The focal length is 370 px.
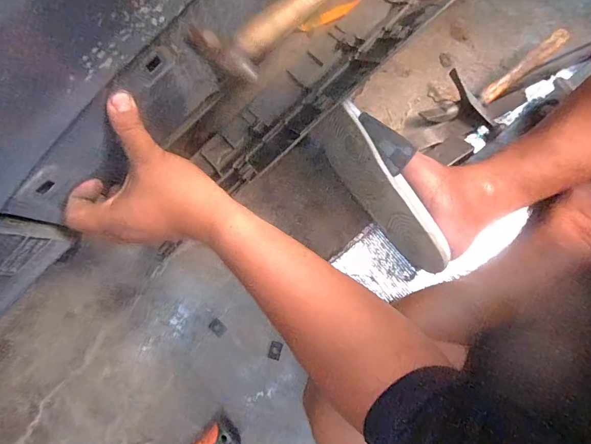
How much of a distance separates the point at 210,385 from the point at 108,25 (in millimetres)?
462

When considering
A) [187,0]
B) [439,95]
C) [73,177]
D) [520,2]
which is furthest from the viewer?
[520,2]

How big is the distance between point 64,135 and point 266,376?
0.409 metres

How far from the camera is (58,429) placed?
1.704ft

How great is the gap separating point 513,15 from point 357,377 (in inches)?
30.38

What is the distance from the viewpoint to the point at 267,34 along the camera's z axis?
0.861ft

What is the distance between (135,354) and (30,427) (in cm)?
16.7

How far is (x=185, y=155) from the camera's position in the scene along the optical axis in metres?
0.612

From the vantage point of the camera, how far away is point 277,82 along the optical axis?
58.1 cm

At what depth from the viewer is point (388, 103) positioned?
644 millimetres

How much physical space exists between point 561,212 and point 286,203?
40.4cm

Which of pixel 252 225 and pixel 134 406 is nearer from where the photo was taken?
pixel 252 225

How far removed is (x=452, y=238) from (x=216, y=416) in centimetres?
40.7

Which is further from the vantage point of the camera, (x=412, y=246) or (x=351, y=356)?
(x=412, y=246)

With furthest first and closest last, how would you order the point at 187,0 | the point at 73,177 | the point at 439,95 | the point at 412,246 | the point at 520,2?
the point at 520,2, the point at 439,95, the point at 412,246, the point at 73,177, the point at 187,0

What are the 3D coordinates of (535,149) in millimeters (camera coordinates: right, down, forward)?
(330, -99, 504)

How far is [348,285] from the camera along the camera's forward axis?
13.36 inches

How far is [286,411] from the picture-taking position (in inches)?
20.76

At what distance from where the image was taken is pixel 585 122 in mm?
477

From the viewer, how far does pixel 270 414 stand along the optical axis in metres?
0.523

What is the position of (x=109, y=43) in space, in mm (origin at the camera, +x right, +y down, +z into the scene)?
(-133, -128, 265)

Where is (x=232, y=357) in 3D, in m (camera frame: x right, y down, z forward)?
(-0.093, 0.200, 0.544)

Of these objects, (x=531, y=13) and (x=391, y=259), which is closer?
(x=391, y=259)
